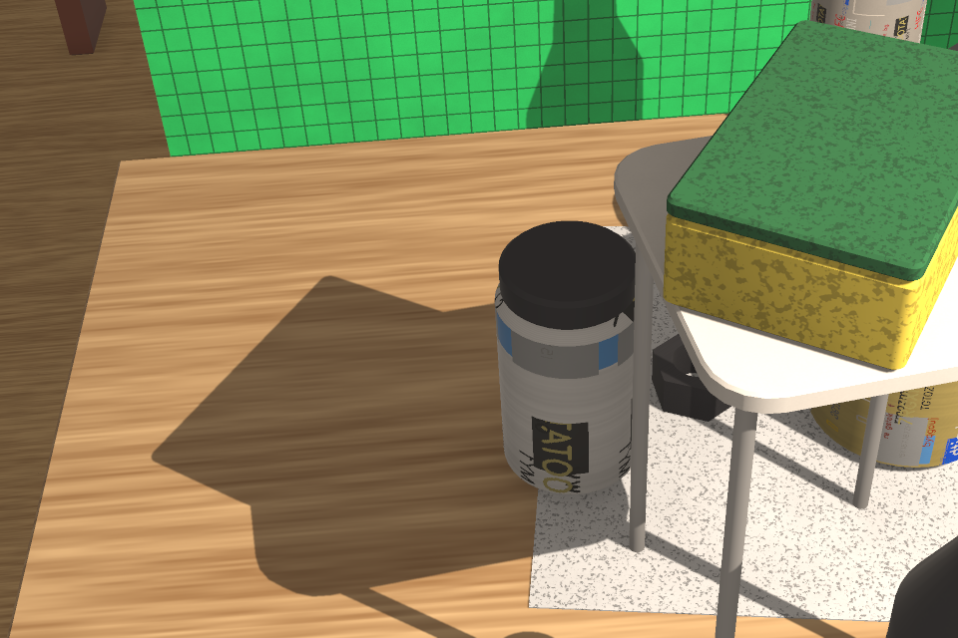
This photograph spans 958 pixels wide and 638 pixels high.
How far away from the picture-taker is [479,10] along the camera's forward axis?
1012 millimetres

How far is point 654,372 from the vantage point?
684 millimetres

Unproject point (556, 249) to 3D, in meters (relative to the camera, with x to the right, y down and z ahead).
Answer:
(0.032, -0.029, 0.589)

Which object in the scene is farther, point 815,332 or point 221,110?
point 221,110

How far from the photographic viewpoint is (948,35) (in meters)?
1.048

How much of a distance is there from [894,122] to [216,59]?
68.9 centimetres

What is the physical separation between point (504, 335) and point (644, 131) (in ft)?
1.004

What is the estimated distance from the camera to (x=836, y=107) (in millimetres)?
434

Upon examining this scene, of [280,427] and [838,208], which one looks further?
[280,427]

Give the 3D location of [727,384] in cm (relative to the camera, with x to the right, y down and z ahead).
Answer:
(7.1, 1.9, 40.2)

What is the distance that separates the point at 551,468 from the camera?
62.2 cm

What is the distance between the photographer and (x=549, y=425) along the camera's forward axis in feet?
1.985

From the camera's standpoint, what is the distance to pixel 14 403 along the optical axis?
2.036 m

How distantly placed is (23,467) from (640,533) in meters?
1.507

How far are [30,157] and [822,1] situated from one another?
2.019m

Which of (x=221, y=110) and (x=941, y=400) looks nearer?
(x=941, y=400)

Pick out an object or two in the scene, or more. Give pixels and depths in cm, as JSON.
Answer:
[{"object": "sponge", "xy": [826, 196], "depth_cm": 40.0}]

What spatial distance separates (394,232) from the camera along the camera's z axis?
2.608 ft
